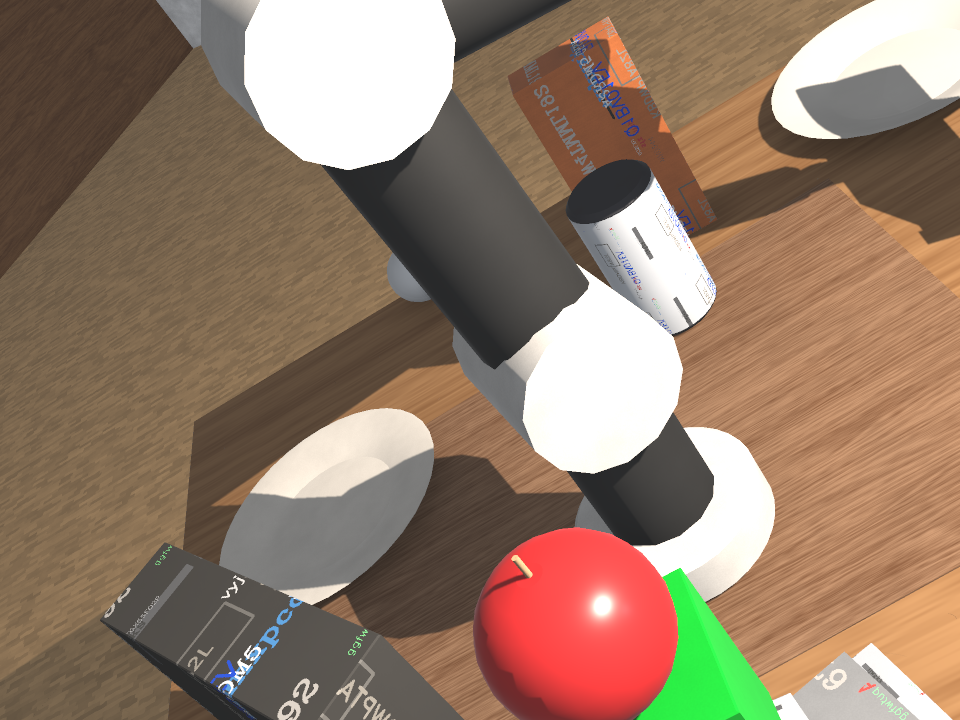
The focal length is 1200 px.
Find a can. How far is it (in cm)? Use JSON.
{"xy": [641, 244], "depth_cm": 82.6}
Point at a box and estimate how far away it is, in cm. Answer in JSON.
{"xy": [604, 117], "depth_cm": 89.7}
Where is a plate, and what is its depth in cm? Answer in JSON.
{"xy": [332, 504], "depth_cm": 94.9}
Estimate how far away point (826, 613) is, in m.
0.64
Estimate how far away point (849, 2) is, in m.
2.47
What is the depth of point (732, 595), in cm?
68.3
